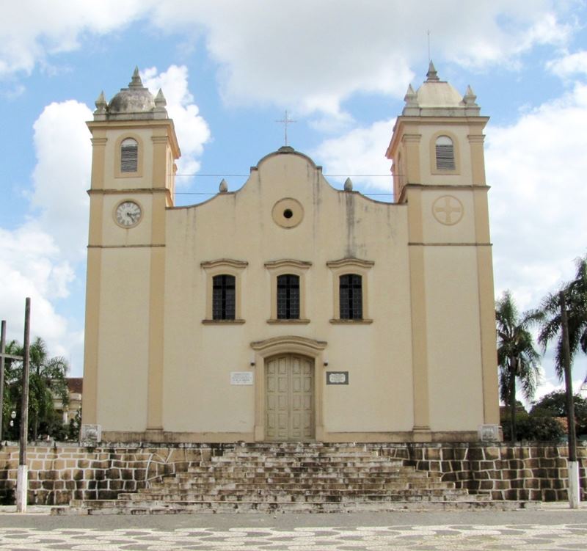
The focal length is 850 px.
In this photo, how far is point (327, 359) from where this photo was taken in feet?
75.3

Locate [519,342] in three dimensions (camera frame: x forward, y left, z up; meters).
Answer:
(33.56, -8.89, -2.63)

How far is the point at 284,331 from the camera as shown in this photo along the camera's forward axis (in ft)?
75.9

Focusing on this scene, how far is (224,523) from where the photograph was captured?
1466 centimetres

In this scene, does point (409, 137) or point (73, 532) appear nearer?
point (73, 532)

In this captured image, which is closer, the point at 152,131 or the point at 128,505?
the point at 128,505

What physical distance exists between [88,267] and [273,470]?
826cm

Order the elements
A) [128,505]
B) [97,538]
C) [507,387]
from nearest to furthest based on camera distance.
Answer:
[97,538] < [128,505] < [507,387]

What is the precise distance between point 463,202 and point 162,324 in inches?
358

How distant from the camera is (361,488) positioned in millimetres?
18172

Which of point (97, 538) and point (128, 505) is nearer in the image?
point (97, 538)

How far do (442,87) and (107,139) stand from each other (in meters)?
10.0

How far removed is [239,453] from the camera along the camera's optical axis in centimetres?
1986

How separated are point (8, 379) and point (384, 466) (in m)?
22.6

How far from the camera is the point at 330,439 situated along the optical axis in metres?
22.5

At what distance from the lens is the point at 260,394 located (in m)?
22.7

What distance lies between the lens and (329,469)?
62.6ft

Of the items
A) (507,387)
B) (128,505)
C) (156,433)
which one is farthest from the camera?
(507,387)

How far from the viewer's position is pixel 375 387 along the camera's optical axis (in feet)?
74.8

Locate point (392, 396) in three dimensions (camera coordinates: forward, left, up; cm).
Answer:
(2278, -264, -324)

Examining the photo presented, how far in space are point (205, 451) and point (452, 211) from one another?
32.2 ft

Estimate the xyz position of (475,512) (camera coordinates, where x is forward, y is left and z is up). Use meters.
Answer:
(16.75, -3.57, -4.66)

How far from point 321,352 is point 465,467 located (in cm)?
511
